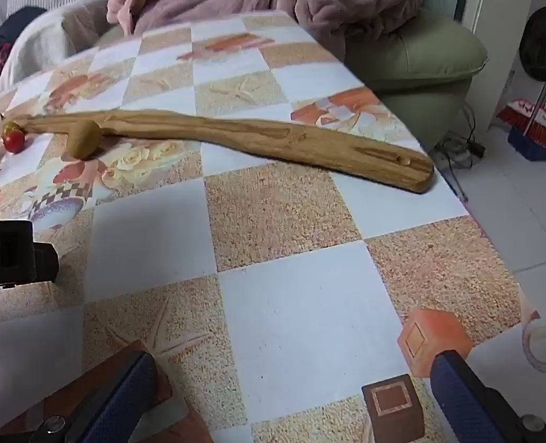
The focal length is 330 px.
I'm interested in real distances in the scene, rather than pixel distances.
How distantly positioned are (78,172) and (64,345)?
0.393 ft

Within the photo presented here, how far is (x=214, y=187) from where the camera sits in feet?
0.541

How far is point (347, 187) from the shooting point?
15.9 centimetres

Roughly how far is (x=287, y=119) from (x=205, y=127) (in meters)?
0.053

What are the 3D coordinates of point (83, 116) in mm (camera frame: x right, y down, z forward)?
(-151, -88, 219)

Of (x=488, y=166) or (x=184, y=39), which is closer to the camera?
(x=184, y=39)

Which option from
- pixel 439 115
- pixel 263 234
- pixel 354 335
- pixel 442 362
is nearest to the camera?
pixel 442 362

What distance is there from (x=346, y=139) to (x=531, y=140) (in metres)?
1.307

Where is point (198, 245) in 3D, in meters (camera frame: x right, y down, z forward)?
(-0.033, 0.010, 0.141)

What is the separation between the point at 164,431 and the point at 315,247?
94mm

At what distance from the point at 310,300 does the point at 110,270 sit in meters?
0.090

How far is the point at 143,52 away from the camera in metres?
0.327

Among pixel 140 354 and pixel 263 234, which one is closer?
pixel 140 354

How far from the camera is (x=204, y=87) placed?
0.802 feet

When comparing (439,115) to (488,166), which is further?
(488,166)

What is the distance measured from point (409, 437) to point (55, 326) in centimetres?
14.9

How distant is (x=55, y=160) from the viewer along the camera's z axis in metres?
0.200

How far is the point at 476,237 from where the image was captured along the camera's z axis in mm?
135

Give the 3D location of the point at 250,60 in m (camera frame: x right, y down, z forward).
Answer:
(-0.022, -0.150, 0.275)

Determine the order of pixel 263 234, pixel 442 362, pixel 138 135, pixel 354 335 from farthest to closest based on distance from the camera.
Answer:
pixel 138 135
pixel 263 234
pixel 354 335
pixel 442 362

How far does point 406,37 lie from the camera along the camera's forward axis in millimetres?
568

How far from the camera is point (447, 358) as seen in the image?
0.285 ft

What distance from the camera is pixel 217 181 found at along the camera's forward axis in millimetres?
167
